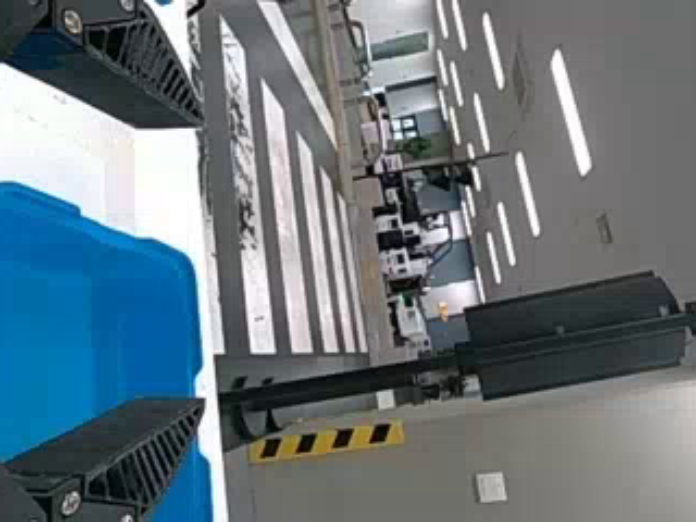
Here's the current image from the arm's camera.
Operator: Determine whether the black pole at pixel x=344, y=386 or the ceiling at pixel x=692, y=142 is closer to the camera.
Robot: The black pole.
Operator: Determine whether the white tabletop at pixel x=61, y=131 or the green plant at pixel x=416, y=144 is closer to the camera.
Robot: The white tabletop.
Operator: Determine whether the dark flat panel at pixel x=577, y=338 or the grey wall at pixel x=605, y=457 is closer to the camera.
Robot: The dark flat panel.
Operator: Determine whether the blue plastic bin at pixel x=83, y=316 or the spot at pixel x=440, y=475 is closer to the camera.
Robot: The blue plastic bin at pixel x=83, y=316.
Operator: Determine whether the spot at pixel x=38, y=166 or the spot at pixel x=673, y=227 is closer to the camera.
Robot: The spot at pixel x=38, y=166.
